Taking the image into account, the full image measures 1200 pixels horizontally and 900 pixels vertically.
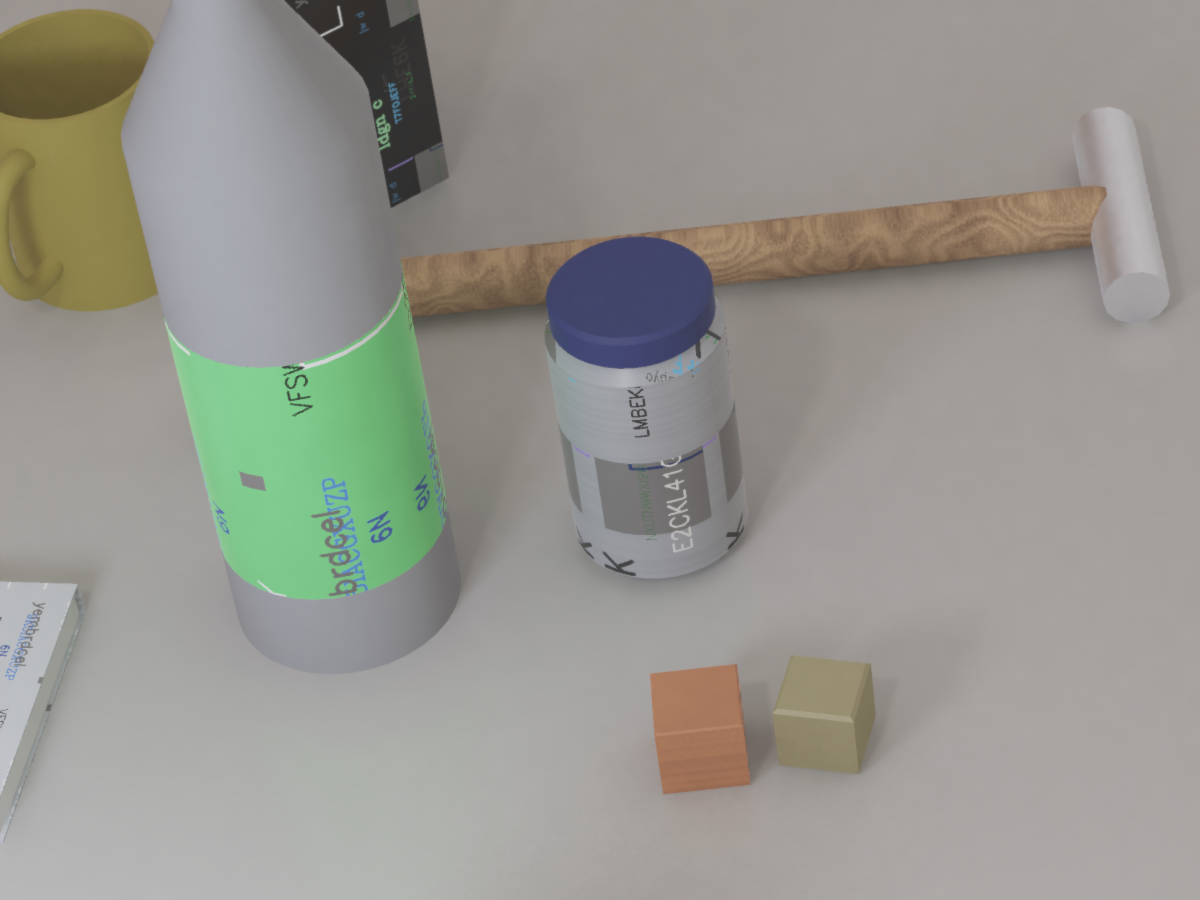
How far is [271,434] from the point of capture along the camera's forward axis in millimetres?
1411

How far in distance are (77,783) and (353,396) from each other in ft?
0.617

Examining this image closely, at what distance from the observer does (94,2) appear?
184.4cm

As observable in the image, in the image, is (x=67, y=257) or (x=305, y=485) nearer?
(x=305, y=485)

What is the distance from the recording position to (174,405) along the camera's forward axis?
162.0 cm

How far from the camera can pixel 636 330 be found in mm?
1430

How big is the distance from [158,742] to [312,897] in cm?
10.5

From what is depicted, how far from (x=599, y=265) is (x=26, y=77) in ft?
1.106

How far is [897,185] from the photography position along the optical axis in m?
1.674

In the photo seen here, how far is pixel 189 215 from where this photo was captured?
1349 millimetres

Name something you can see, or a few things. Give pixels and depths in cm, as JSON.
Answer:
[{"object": "mug", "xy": [71, 161], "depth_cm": 161.9}]

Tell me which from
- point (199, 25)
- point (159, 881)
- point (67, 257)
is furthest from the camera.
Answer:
point (67, 257)

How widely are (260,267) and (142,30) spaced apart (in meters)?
0.318

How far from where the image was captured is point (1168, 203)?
5.395 ft

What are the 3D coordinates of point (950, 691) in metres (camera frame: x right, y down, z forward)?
(0.129, 0.089, 1.449)

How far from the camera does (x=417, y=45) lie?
1662mm

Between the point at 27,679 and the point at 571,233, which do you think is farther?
the point at 571,233

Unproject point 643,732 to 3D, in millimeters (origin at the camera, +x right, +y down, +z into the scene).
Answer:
(16, 105, 1451)
